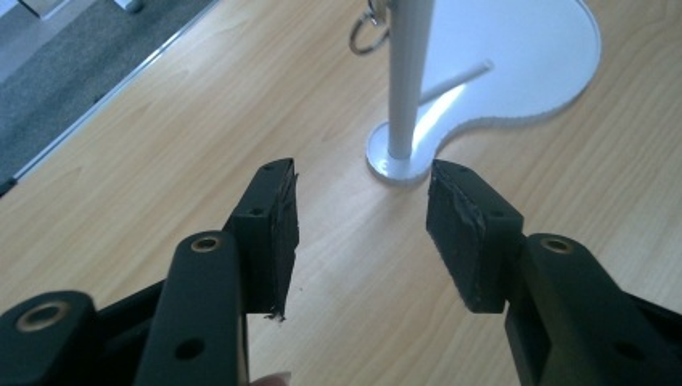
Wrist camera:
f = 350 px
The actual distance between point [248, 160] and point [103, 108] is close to 18 cm.
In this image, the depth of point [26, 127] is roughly 115 cm.
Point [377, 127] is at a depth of 30 cm.
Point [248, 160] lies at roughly 33 cm from the camera.
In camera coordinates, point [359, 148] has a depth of 32 cm.
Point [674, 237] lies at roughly 26 cm from the camera.
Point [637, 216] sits 27 cm from the camera.
